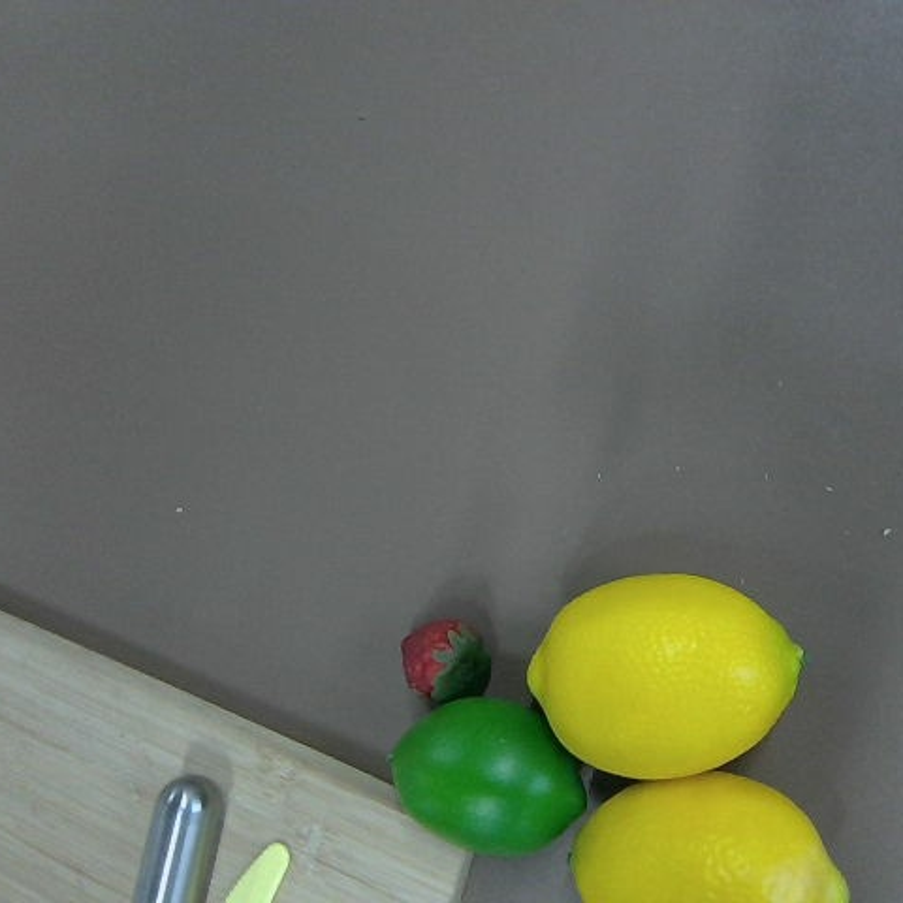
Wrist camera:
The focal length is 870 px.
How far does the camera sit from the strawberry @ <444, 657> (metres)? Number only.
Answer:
0.324
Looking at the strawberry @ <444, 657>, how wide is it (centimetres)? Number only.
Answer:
3.1
